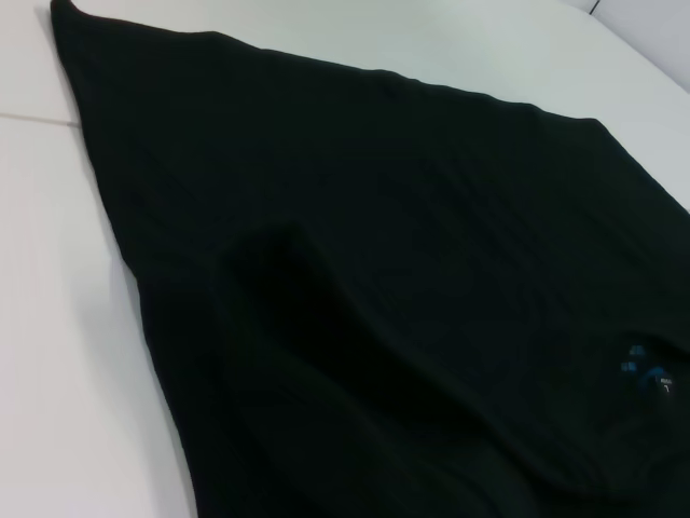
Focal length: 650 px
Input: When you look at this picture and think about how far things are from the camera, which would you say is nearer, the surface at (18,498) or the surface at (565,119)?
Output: the surface at (18,498)
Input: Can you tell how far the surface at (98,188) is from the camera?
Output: 29.4cm
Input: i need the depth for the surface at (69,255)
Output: 26.0cm
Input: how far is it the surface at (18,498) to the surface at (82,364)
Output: 5.1cm
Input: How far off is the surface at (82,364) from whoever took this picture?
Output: 22.6cm
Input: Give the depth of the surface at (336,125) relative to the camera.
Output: 42.3cm
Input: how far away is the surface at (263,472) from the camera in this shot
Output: 21.7cm
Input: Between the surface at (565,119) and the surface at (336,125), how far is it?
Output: 29.3cm
